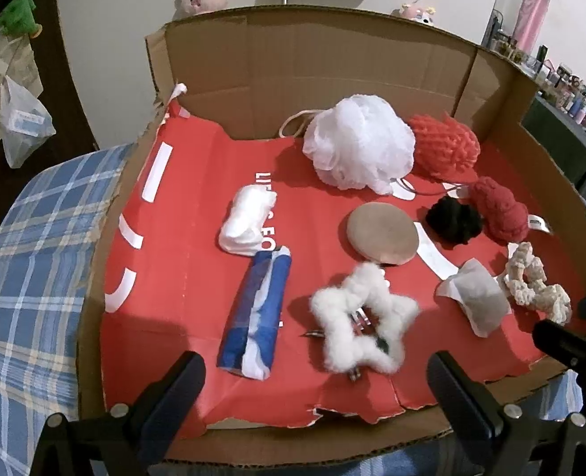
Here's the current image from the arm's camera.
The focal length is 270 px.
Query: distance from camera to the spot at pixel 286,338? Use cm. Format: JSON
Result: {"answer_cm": 14.8}
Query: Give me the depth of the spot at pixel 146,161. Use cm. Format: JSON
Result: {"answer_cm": 15.8}
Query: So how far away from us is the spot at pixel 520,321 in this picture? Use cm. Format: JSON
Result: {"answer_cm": 15.1}
